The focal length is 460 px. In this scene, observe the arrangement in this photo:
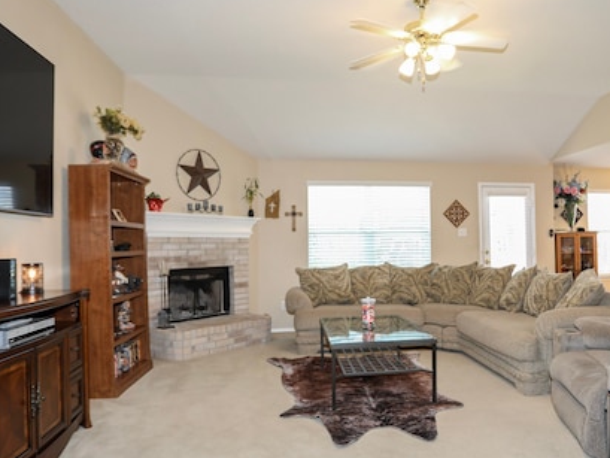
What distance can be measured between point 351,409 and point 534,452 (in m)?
1.26

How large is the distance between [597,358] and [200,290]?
4.47 m

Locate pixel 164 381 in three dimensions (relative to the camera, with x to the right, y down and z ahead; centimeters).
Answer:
(-121, 135, 417)

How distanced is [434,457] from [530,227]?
5356 mm

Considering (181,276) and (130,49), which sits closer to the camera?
(130,49)

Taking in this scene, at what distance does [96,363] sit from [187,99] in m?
3.03

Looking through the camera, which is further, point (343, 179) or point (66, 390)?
point (343, 179)

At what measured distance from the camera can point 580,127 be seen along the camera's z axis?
5.78 m

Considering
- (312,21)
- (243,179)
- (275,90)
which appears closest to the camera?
(312,21)

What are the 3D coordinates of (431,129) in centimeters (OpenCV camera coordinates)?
(168, -131, 595)

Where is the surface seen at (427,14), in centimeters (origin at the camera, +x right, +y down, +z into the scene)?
(82, -142, 304)

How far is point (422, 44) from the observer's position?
124 inches

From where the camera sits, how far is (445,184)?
686cm

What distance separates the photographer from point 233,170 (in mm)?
6361

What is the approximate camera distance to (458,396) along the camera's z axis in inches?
133

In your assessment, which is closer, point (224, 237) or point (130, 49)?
point (130, 49)

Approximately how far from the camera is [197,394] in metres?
3.75

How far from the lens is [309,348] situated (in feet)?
16.6

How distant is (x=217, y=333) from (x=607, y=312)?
3.88 meters

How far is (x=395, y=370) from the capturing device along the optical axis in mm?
3350

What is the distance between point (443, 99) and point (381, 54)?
2.30 metres

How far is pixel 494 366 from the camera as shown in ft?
12.8

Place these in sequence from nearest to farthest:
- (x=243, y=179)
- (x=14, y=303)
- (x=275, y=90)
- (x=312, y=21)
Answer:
(x=14, y=303), (x=312, y=21), (x=275, y=90), (x=243, y=179)
